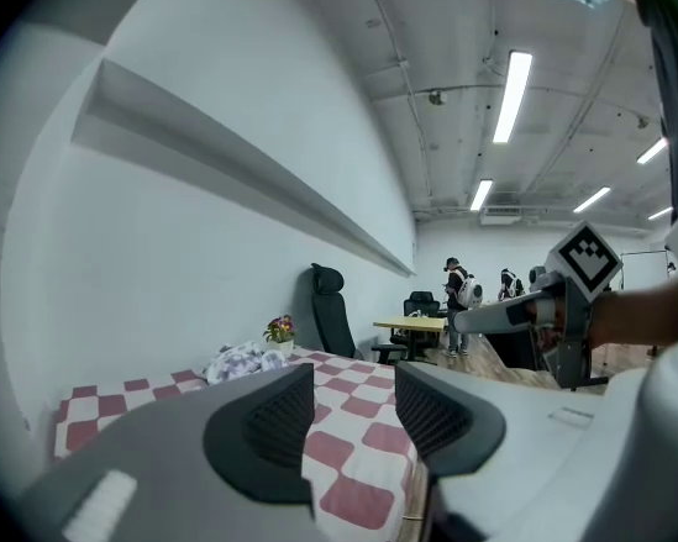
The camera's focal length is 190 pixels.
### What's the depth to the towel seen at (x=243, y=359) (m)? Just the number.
0.43

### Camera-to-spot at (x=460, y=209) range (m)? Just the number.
3.91

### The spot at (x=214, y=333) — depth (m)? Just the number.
0.58

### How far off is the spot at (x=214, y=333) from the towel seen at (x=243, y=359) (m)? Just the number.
0.24

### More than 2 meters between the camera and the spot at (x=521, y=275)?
Yes

